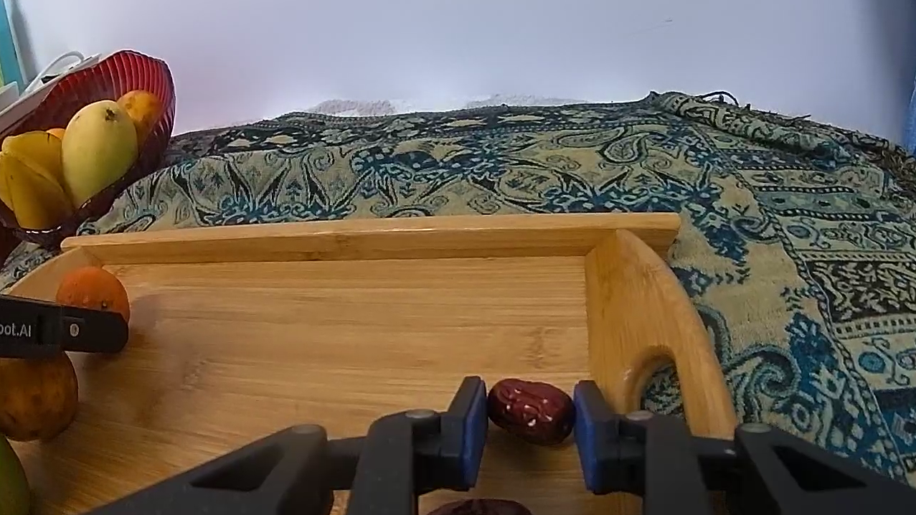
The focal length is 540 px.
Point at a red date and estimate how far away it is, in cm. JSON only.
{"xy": [535, 413], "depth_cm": 12.9}
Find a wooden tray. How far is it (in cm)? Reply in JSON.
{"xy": [260, 329], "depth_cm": 21.8}
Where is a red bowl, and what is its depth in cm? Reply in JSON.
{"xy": [125, 70], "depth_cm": 40.7}
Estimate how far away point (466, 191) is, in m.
0.327
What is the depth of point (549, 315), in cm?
21.7
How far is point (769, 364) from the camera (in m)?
0.200
